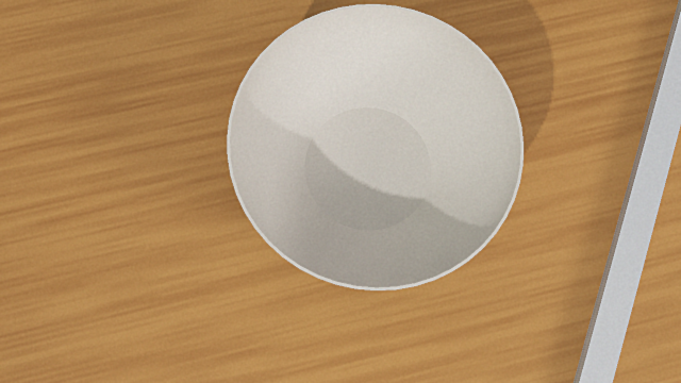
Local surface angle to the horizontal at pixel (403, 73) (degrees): 47
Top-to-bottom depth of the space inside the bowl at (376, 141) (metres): 0.038
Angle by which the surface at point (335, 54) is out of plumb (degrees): 37
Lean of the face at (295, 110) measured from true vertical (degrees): 46
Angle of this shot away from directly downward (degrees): 13
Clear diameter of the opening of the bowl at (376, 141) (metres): 0.107
